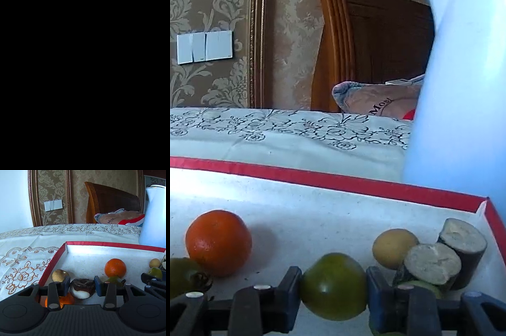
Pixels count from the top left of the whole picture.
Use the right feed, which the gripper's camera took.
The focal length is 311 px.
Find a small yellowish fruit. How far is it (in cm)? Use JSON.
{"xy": [392, 248], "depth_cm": 19.7}
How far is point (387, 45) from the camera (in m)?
1.17
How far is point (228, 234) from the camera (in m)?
0.18
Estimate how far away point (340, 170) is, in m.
0.34
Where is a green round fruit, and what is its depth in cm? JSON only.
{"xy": [333, 287], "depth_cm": 12.7}
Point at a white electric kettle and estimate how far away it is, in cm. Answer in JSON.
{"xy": [493, 102], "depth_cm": 22.0}
